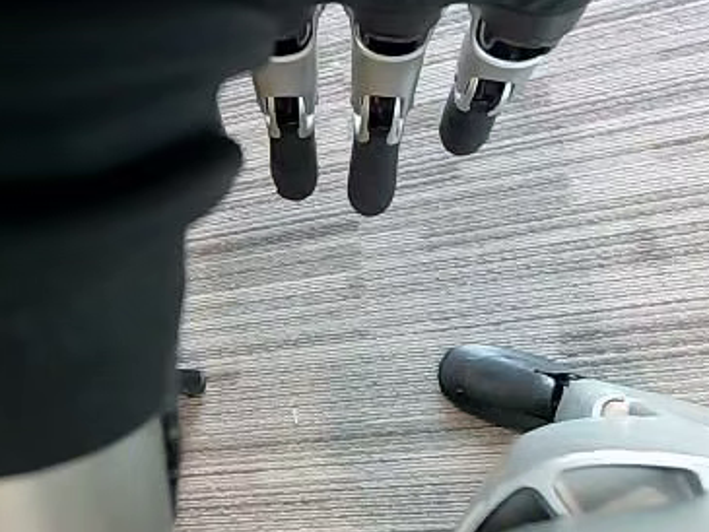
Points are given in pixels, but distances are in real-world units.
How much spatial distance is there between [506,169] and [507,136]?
34mm

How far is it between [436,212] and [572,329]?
162mm

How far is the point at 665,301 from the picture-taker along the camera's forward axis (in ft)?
1.69

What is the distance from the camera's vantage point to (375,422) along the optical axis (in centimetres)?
56.6

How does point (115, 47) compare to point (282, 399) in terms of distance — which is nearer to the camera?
point (115, 47)

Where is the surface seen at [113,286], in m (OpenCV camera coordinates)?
(-0.022, 0.002, 0.054)

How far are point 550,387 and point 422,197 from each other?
21.0 cm

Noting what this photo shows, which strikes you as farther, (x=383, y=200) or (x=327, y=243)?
(x=327, y=243)

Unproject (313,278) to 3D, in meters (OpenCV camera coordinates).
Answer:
(-0.042, 0.011, 0.603)

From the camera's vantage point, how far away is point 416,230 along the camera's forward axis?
58.2 centimetres

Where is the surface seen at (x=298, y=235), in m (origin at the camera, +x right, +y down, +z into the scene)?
(-0.060, -0.033, 0.614)

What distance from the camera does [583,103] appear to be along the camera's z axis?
0.56 m

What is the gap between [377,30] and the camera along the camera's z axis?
11.0cm

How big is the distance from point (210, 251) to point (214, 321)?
3.01 inches

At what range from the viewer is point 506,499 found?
0.16 metres

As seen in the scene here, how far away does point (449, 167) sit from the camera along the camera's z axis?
1.912ft

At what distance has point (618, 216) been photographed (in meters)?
0.54

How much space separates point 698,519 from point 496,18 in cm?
10.8

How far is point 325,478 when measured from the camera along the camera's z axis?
57.0cm

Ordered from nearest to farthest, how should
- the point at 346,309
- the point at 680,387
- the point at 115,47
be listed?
the point at 115,47
the point at 680,387
the point at 346,309

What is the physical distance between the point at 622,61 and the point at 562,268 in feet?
0.69

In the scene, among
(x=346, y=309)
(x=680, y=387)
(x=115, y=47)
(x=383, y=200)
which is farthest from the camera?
(x=346, y=309)

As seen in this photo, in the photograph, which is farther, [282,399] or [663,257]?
[282,399]
